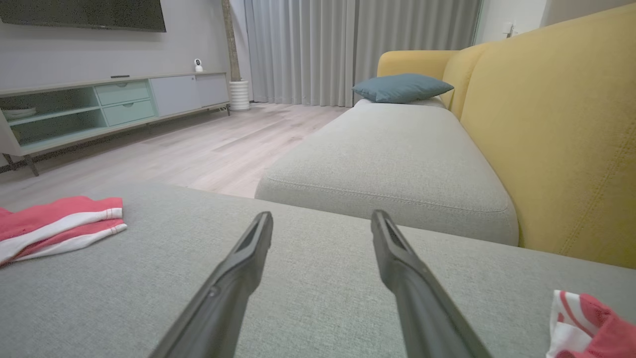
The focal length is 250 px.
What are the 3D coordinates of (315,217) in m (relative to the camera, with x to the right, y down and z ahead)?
(-0.004, 0.026, 0.350)

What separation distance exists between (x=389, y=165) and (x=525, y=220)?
278 mm

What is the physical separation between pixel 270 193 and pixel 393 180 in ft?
0.884

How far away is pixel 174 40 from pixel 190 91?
618mm

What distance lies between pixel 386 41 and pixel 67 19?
308.3cm

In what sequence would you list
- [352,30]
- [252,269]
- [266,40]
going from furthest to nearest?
[266,40]
[352,30]
[252,269]

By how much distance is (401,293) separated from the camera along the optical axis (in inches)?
3.02

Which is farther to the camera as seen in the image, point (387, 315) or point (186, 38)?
point (186, 38)

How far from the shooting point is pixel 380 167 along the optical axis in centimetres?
53.9

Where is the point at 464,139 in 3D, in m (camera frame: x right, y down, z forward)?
(0.459, -0.186, 0.763)

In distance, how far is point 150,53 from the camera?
89.22 inches

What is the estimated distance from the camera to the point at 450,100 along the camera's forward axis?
149.6 centimetres

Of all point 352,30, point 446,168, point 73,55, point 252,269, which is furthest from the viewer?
point 352,30

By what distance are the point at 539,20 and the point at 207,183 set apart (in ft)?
6.312

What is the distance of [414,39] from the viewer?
294.4cm

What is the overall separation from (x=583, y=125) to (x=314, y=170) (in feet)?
1.495

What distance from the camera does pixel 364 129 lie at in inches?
31.22

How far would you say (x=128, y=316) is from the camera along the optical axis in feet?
0.652

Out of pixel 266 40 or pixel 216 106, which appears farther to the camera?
pixel 266 40

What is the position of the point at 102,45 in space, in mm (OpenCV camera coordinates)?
(-1755, -1252, 1900)

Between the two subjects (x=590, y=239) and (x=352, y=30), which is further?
(x=352, y=30)

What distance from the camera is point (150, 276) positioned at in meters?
0.239
